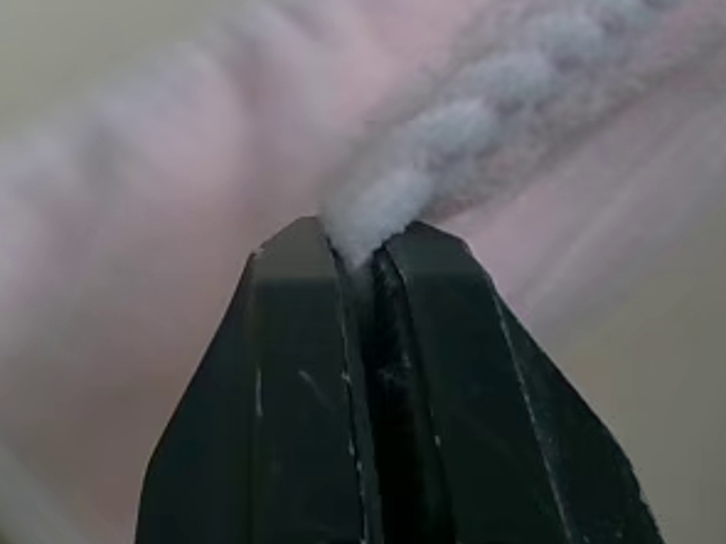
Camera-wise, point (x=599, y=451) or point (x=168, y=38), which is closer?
point (x=599, y=451)
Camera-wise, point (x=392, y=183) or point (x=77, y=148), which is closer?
point (x=392, y=183)
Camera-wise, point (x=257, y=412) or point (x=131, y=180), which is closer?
point (x=257, y=412)
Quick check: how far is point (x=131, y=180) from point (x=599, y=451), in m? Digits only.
0.164
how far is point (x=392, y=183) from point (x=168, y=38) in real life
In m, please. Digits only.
0.172
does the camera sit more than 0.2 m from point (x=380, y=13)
yes
